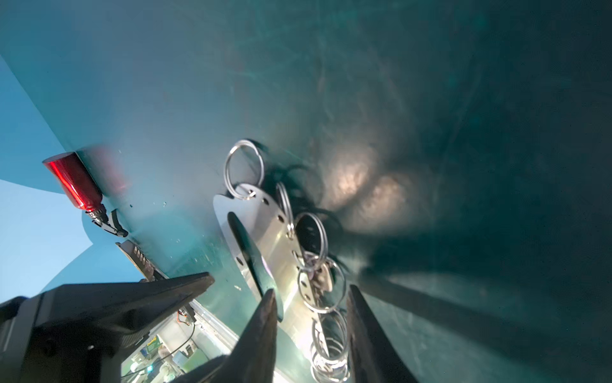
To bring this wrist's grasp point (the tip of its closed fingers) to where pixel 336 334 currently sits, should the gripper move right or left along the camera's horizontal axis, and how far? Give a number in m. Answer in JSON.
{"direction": "right", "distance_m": 0.018}

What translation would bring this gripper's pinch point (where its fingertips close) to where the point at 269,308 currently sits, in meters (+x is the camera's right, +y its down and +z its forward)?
(-0.014, -0.002, -0.011)

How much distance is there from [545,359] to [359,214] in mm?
65

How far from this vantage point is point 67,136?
0.412 m

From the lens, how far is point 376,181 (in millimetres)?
71

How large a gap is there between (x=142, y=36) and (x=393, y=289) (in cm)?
16.9

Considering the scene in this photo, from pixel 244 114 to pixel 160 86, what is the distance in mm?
71

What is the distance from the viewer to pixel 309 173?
0.087 metres

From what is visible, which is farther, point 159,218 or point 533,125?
point 159,218

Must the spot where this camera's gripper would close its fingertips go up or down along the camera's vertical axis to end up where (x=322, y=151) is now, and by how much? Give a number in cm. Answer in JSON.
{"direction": "up", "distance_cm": 5.8}

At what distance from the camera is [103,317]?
124 millimetres

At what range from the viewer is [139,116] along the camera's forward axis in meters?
0.162

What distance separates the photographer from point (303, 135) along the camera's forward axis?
0.080m

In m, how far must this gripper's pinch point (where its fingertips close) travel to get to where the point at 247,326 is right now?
0.029

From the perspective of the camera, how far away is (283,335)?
18.4 cm

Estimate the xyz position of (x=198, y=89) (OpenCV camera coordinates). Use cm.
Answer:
(-5.4, -3.9, 10.5)

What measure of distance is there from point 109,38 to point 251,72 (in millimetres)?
128

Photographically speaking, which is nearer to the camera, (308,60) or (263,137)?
(308,60)

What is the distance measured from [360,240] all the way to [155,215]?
0.911 feet

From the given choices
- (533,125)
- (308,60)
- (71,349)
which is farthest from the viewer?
(71,349)

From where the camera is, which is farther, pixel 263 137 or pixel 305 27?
pixel 263 137

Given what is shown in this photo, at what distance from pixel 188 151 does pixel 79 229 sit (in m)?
0.738

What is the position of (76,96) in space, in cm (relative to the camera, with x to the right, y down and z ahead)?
(-26.6, -8.3, 24.6)

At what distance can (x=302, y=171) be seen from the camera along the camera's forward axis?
3.47 inches

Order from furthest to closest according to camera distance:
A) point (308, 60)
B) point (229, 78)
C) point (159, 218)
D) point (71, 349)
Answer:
point (159, 218), point (71, 349), point (229, 78), point (308, 60)

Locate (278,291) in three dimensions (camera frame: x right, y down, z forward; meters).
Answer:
(-0.019, 0.071, 0.139)

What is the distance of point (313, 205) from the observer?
0.093 m
